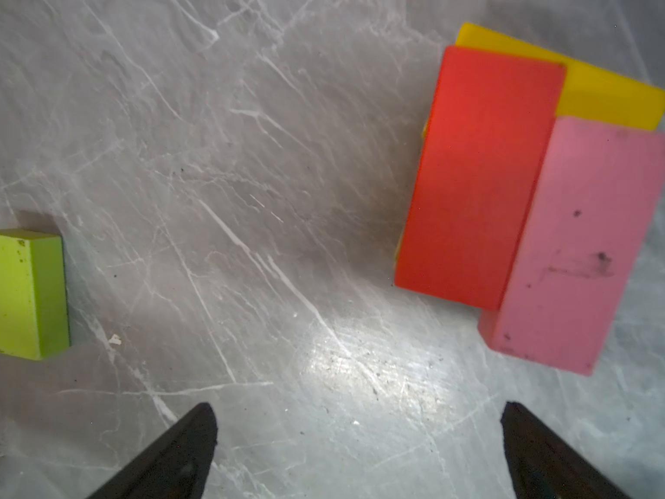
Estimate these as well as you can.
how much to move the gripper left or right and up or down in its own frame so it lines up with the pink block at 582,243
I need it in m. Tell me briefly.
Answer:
Move 0.059 m right and 0.056 m up.
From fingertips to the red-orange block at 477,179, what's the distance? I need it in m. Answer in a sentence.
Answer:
The red-orange block at 477,179 sits 0.078 m from the gripper's fingertips.
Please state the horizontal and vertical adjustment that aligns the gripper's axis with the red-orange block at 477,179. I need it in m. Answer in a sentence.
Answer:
It's 0.032 m right and 0.069 m up in the gripper's frame.
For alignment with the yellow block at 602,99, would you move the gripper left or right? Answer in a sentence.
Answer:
Relative to the end effector, the yellow block at 602,99 falls on the right.
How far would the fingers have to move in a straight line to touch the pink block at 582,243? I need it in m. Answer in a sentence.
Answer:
The gap from the gripper tips to the pink block at 582,243 is around 0.081 m.
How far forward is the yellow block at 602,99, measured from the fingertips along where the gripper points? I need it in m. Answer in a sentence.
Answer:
The forward offset of the yellow block at 602,99 from the gripper's fingertips along the approach axis is 0.028 m.
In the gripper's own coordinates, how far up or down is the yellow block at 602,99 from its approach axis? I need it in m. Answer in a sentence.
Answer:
Viewed through the wrist-mounted camera, the yellow block at 602,99 is displaced vertically from the gripper's boresight by 0.087 m up.
